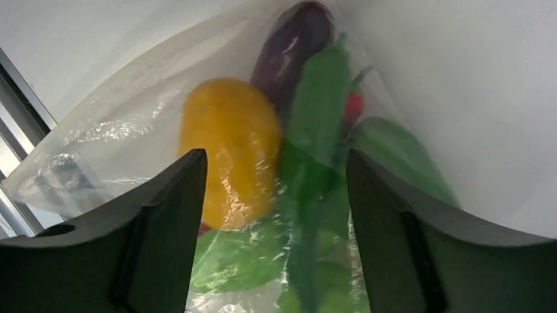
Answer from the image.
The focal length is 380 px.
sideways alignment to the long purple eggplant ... 0.7 inches to the right
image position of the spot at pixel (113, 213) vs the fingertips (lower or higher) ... lower
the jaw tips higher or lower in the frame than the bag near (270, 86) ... lower
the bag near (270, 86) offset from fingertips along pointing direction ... 3.7 inches
